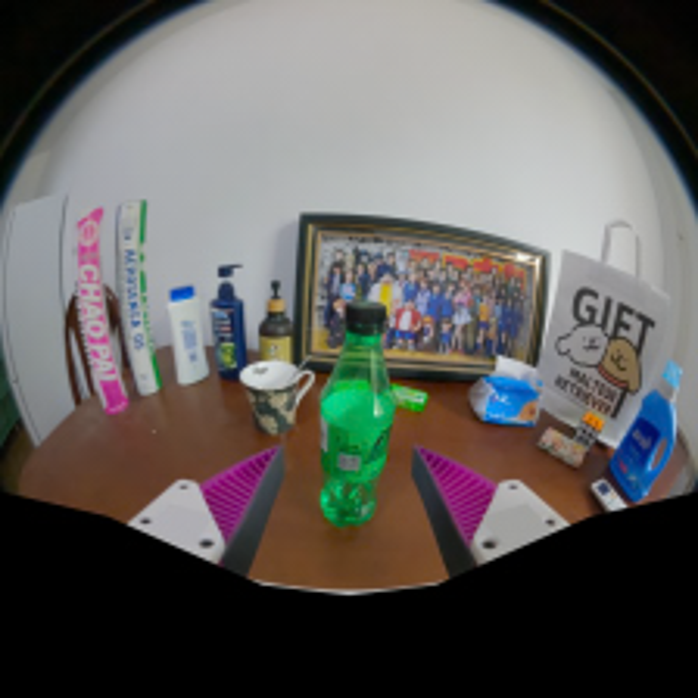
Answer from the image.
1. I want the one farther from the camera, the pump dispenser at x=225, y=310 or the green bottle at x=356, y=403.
The pump dispenser.
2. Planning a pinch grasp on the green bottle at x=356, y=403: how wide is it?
Approximately 6 centimeters.
